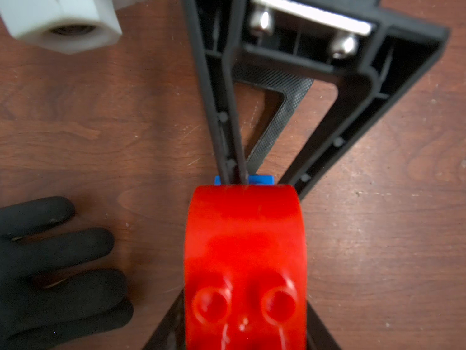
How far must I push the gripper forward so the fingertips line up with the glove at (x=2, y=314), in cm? 1.5 centimetres.
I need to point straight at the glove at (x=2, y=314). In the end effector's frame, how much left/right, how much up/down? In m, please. Left: 0.149 metres, down: 0.046 metres.
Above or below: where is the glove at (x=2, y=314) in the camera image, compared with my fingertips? Below.
